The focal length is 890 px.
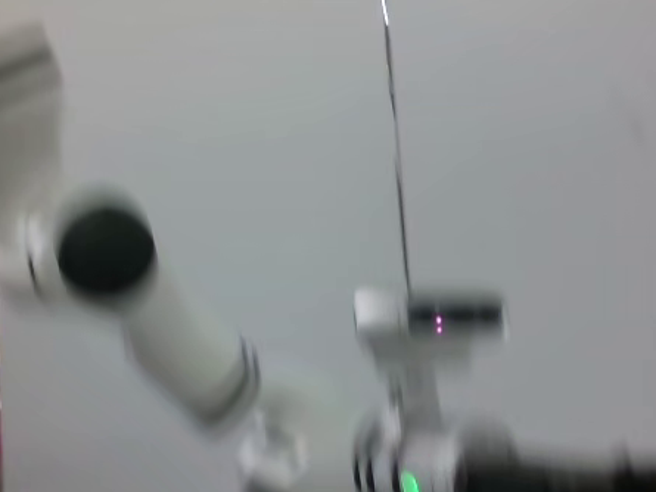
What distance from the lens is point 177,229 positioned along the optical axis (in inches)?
33.53

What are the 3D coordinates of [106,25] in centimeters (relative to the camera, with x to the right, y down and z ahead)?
(-21.3, -21.3, 86.3)

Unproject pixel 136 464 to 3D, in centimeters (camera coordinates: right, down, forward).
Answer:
(-17.8, 20.3, 83.0)

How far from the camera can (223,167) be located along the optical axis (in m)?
0.859

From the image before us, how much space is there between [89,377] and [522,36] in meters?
0.534

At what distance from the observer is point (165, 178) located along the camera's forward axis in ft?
2.805

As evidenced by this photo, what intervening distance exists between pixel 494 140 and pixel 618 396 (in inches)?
10.76

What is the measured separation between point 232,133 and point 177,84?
0.070m

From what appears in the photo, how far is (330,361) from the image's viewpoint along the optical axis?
0.849m

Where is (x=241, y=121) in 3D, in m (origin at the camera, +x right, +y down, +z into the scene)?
(-0.084, -0.121, 0.864)

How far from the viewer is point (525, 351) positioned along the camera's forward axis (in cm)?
86.0

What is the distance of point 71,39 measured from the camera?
33.88 inches

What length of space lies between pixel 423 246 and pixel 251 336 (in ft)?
0.615

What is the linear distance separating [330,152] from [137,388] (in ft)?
0.951

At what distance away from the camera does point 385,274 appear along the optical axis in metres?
0.860

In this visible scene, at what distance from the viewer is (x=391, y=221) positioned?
34.05 inches

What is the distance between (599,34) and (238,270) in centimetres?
42.6

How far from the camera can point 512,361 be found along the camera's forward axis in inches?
33.80
